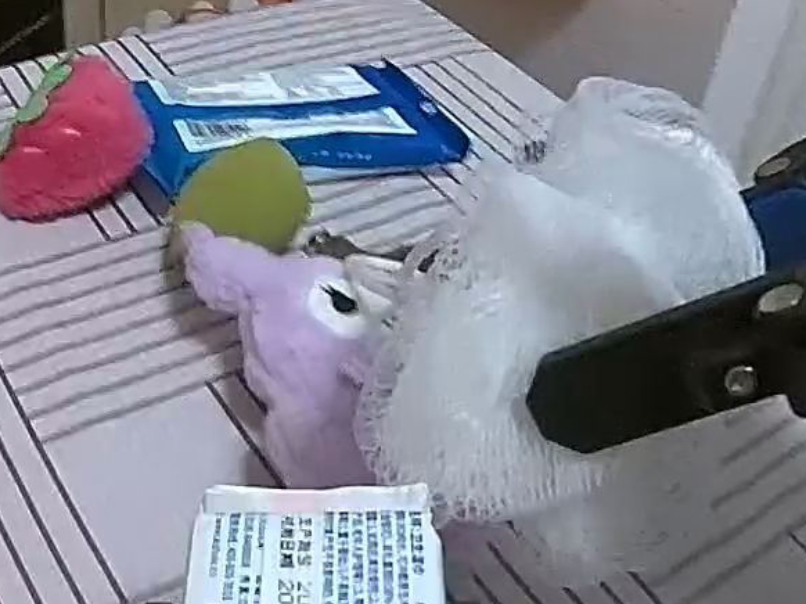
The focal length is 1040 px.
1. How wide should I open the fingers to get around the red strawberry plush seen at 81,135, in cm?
~6.3 cm
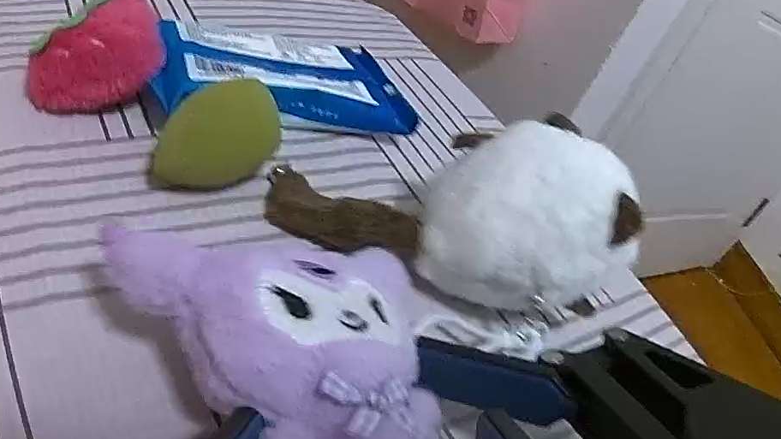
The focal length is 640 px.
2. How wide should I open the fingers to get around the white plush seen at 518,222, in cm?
~7.1 cm
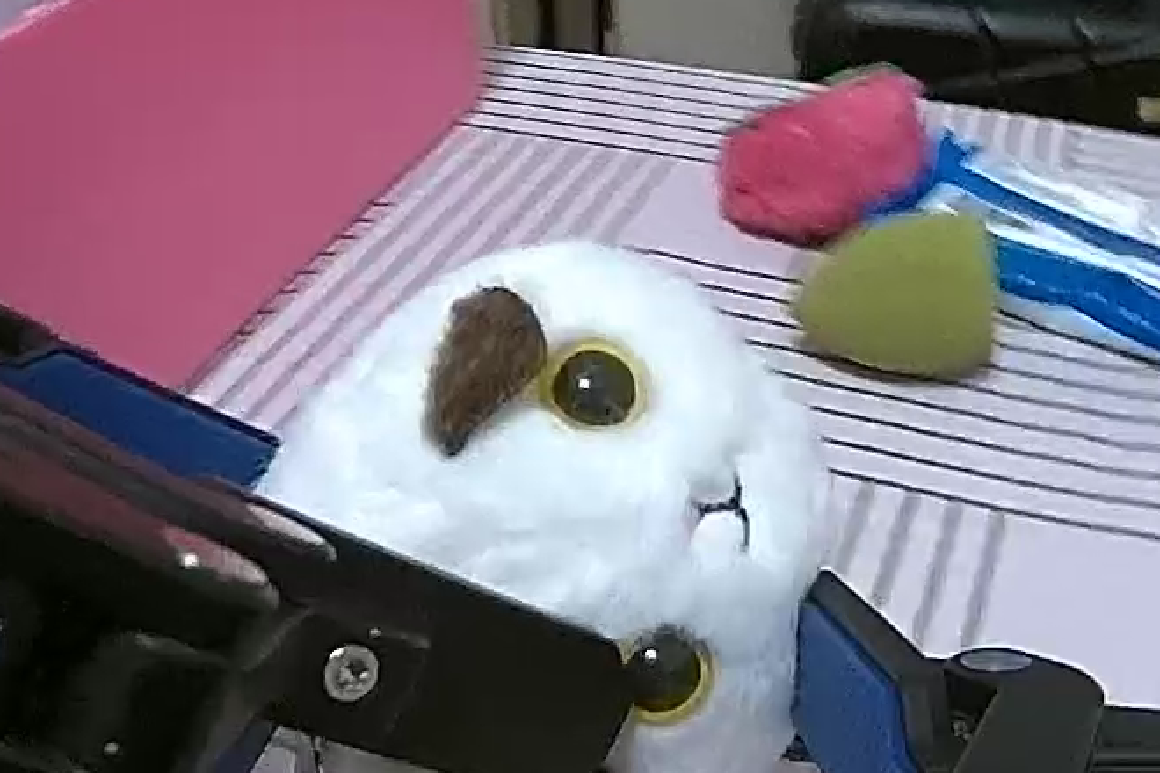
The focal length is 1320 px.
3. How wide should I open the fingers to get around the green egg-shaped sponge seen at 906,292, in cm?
~4.9 cm
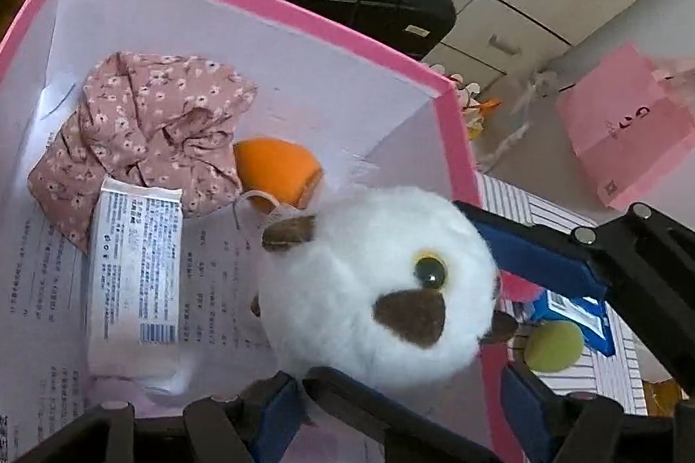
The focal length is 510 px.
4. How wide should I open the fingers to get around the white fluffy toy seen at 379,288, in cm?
~7.4 cm
